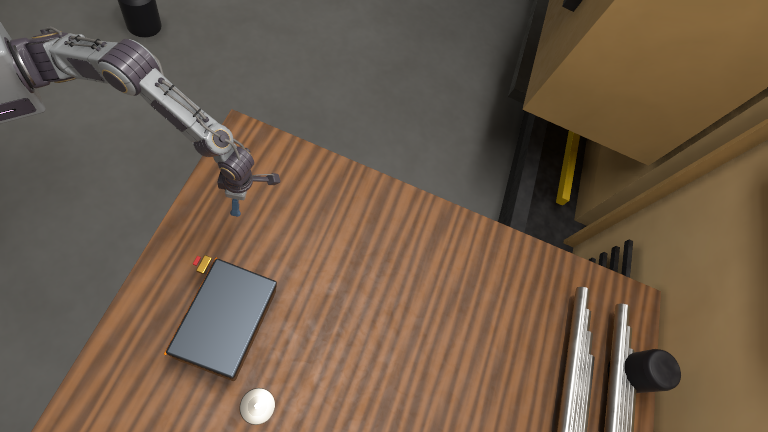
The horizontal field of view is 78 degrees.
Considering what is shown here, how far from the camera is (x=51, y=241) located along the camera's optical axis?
2.082 metres

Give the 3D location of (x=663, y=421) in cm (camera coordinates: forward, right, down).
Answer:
(147.1, 87.2, 64.1)

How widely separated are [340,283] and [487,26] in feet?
8.341

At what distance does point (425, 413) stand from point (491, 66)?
245.2cm

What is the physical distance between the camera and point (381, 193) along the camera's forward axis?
1596 millimetres

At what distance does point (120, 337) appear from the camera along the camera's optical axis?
1.242 m

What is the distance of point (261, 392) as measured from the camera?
49.79 inches

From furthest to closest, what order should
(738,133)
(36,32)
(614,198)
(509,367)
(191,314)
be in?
1. (36,32)
2. (614,198)
3. (738,133)
4. (509,367)
5. (191,314)

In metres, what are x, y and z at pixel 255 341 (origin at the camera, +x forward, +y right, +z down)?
(1.318, -0.359, 0.350)

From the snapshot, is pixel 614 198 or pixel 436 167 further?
pixel 436 167

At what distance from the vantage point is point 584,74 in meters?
1.723

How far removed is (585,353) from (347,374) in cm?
73.5

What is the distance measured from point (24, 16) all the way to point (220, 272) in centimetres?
223.7

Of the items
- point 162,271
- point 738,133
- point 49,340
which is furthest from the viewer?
point 49,340

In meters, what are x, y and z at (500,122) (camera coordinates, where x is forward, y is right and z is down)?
(2.971, 0.733, -0.589)

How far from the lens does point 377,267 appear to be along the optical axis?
4.885ft

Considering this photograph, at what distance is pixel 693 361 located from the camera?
145.4cm

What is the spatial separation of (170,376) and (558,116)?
5.494 feet

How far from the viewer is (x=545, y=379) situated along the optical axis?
147.6 centimetres

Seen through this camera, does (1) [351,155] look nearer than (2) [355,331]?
No

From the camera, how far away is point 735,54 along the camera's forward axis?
148.2 cm

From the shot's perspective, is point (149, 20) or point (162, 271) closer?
point (162, 271)

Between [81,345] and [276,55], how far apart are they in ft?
5.889
